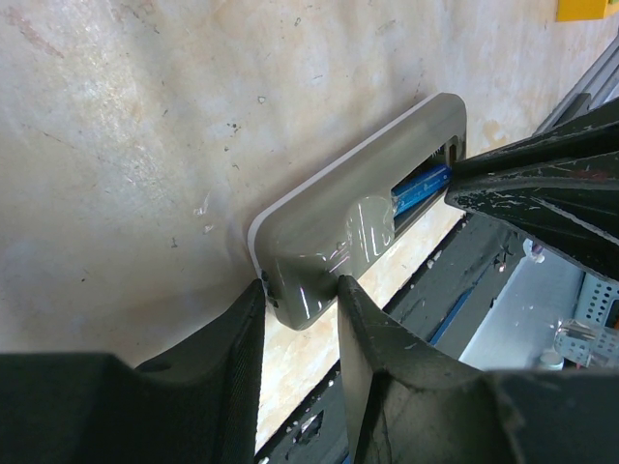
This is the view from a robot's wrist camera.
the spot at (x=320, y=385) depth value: 204 millimeters
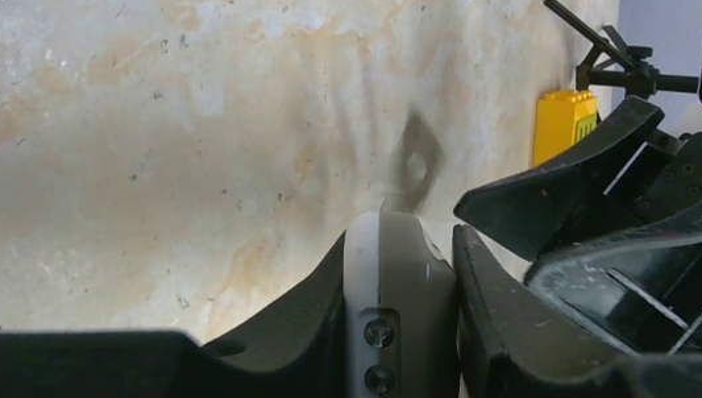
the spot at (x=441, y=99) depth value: 320 millimeters
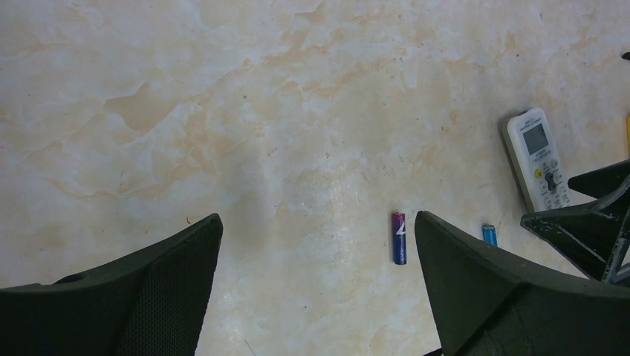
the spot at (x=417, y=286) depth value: 285 millimeters
